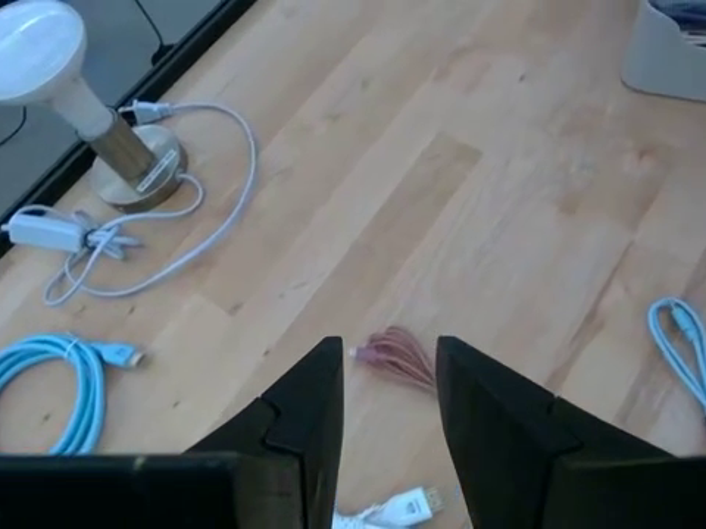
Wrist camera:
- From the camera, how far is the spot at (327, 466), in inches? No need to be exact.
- approx. 3 inches
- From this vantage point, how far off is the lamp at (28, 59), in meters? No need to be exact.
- approx. 0.33 meters
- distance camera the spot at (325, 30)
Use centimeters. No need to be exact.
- approx. 54 centimeters
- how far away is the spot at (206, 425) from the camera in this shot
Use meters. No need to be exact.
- approx. 0.37 meters
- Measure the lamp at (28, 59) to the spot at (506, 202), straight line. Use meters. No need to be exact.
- approx. 0.38 meters
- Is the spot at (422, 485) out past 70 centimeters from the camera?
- no
